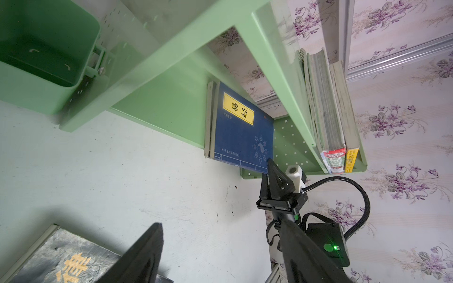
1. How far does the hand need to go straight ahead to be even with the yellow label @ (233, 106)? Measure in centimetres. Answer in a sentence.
The approach depth from the fingertips to the yellow label @ (233, 106) is about 23.4 centimetres.
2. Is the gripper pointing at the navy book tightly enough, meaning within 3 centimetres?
no
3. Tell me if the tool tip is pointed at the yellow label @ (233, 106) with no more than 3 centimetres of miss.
yes
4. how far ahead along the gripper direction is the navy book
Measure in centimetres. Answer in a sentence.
The along-axis distance from the fingertips to the navy book works out to 21.5 centimetres.
